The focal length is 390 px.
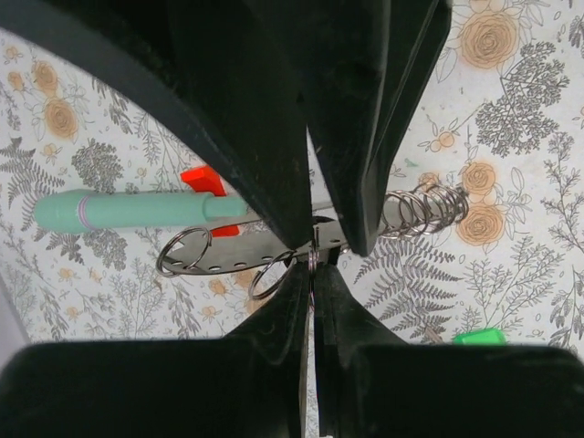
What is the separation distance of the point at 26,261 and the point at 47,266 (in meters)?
0.034

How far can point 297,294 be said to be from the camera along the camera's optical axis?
0.106 metres

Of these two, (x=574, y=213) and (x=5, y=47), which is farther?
(x=5, y=47)

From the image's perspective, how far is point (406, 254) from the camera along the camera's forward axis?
36.0 cm

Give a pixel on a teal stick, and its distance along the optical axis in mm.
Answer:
[118, 208], 401 mm

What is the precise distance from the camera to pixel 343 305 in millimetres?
98

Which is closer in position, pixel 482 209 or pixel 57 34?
pixel 57 34

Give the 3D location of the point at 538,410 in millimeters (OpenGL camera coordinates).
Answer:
(19, -15, -28)

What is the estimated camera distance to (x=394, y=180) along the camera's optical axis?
1.112 ft

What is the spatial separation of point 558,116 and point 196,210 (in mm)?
311

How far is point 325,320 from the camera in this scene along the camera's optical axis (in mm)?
89

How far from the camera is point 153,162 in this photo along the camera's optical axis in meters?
0.409

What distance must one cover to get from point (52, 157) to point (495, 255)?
1.528 feet

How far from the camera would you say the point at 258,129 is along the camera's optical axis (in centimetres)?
10.2

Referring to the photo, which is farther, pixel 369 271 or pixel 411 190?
pixel 369 271

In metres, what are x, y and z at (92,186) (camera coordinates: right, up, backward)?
(-0.216, 0.035, -0.445)

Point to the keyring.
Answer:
(209, 238)

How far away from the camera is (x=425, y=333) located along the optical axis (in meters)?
0.381

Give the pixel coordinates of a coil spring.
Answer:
[429, 208]

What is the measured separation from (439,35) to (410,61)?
0.020m
